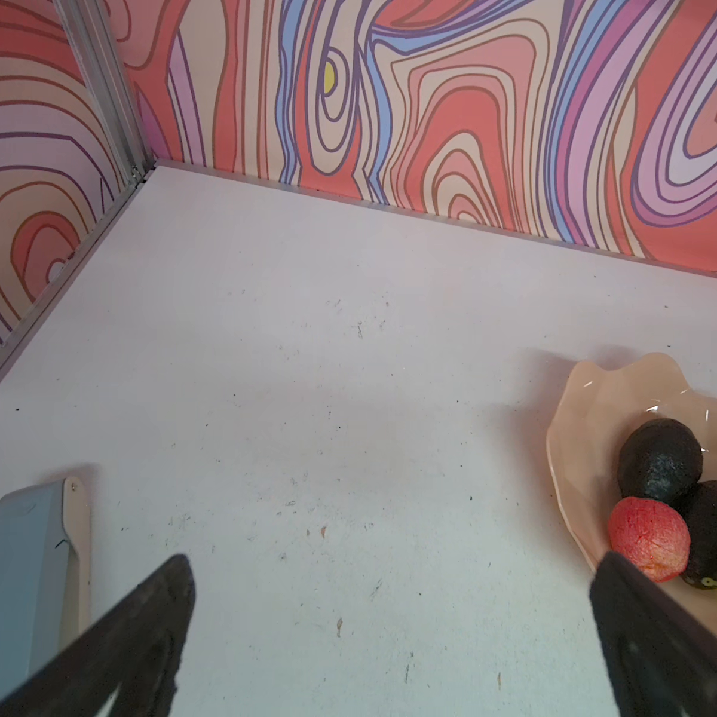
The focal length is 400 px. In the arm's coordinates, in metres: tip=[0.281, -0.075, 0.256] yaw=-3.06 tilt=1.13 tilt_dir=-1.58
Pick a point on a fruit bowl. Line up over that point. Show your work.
Fruit bowl: at (610, 401)
Going straight down, the gripper lands at: (323, 653)
Error right in the picture: about 0.267 m
Error up in the picture: about 0.190 m
Picture right, in the arm's axes = (cos(yaw), sin(yaw)) = (cos(-3.06), sin(-3.06)) = (-0.997, -0.082)
Picture up, in the arm's axes = (-sin(yaw), cos(yaw)) = (0.082, -0.997)
Move = error right * picture right + error up * picture up = 0.267 * (-0.997, -0.082) + 0.190 * (0.082, -0.997) = (-0.251, -0.211) m
Target = tip + move = (0.281, -0.075) + (-0.251, -0.211) = (0.030, -0.286) m
Length of the move = sqrt((-0.251)^2 + (-0.211)^2) = 0.328 m
Already lined up (within 0.02 m)? 0.328 >= 0.02, so no
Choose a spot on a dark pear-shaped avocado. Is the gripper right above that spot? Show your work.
Dark pear-shaped avocado: at (658, 461)
Going straight down, the gripper lands at: (323, 653)
Error right in the picture: about 0.273 m
Error up in the picture: about 0.122 m
Picture right, in the arm's axes = (cos(yaw), sin(yaw)) = (cos(-3.06), sin(-3.06)) = (-0.997, -0.082)
Picture up, in the arm's axes = (-sin(yaw), cos(yaw)) = (0.082, -0.997)
Move = error right * picture right + error up * picture up = 0.273 * (-0.997, -0.082) + 0.122 * (0.082, -0.997) = (-0.262, -0.144) m
Target = tip + move = (0.281, -0.075) + (-0.262, -0.144) = (0.019, -0.219) m
Length of the move = sqrt((-0.262)^2 + (-0.144)^2) = 0.299 m
Lined up (within 0.02 m)? 0.299 >= 0.02, so no
